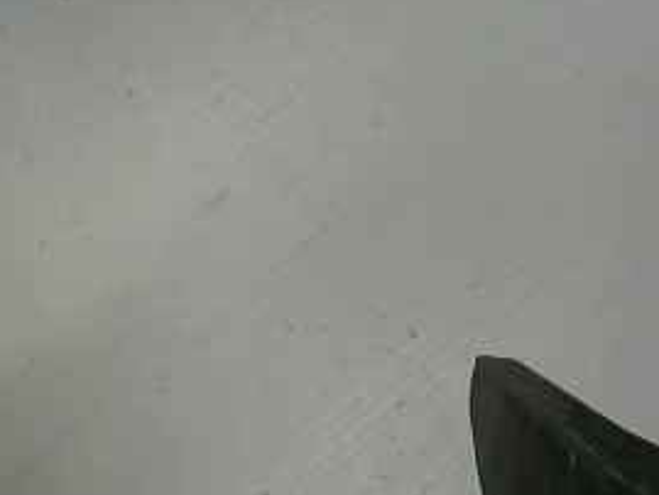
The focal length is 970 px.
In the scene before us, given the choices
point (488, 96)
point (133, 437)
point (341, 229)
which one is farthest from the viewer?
point (488, 96)

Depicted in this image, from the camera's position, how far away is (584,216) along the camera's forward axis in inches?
13.59

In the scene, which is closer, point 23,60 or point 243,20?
point 23,60

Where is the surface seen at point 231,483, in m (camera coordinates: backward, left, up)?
(-0.299, 0.031, -0.074)

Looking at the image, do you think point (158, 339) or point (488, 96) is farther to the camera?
point (488, 96)

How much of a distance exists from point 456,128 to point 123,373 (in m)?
0.141

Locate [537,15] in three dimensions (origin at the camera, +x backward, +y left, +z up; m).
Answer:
(-0.353, -0.074, 0.083)

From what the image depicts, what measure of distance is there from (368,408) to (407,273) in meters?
0.047

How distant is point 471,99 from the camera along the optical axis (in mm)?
341

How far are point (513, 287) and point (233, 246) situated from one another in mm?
97

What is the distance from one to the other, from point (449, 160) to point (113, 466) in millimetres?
151

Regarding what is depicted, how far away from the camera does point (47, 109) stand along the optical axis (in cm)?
30.2

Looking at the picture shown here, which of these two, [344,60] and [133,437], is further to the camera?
[344,60]

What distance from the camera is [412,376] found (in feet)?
1.049

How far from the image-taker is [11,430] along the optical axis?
0.284m

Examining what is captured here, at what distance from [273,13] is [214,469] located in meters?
0.152

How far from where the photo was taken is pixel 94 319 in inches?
11.63

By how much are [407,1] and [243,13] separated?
5.9cm

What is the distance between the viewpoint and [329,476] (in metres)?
0.307

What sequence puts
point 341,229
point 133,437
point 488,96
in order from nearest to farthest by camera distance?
point 133,437 → point 341,229 → point 488,96

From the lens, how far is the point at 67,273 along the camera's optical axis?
0.296 metres

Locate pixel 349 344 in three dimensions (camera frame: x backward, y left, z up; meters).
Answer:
(-0.316, -0.006, -0.032)

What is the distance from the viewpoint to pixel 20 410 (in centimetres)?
28.6
